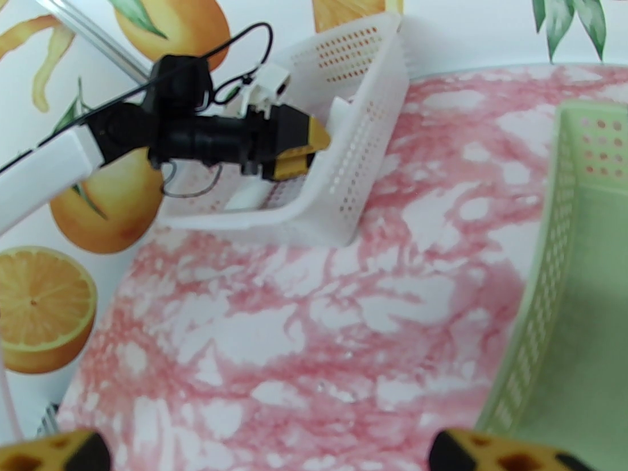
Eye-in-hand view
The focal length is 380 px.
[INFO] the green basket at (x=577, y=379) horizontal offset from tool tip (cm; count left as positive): -20
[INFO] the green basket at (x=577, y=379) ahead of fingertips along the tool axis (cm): 7
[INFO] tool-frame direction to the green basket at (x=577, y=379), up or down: down
